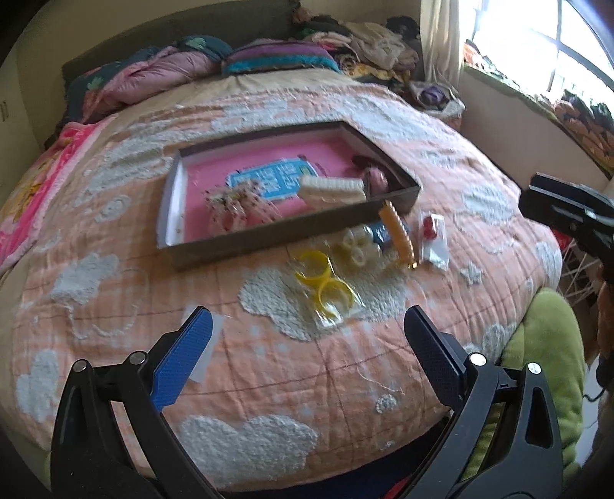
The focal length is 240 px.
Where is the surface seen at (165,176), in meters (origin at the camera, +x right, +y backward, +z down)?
(-0.239, -0.340, -0.115)

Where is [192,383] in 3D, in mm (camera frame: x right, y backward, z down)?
(-97, -159, 118)

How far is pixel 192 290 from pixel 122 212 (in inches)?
8.29

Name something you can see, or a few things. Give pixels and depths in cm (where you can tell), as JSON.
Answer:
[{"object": "card", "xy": [434, 234], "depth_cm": 25.1}, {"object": "white pearl band", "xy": [332, 190]}, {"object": "bag", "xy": [324, 282], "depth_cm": 21.5}, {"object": "shallow box", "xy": [215, 246], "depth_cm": 21.5}, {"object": "orange pearl strand", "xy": [401, 234]}]

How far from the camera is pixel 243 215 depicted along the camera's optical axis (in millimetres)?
240

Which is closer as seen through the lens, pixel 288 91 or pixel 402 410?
pixel 402 410

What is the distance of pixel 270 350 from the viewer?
0.184 meters

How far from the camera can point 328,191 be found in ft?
0.825

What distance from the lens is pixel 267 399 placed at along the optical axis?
15.9 cm

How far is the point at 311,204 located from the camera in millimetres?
272

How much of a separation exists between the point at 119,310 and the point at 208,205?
162mm

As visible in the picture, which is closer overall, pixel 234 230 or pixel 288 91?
pixel 234 230

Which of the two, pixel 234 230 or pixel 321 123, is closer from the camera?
pixel 234 230

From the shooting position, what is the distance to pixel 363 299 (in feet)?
0.717

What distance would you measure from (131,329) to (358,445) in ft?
0.804

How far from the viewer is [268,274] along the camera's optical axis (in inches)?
9.06

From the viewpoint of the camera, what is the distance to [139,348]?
0.552ft

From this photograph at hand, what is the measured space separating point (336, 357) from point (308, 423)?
0.208 ft
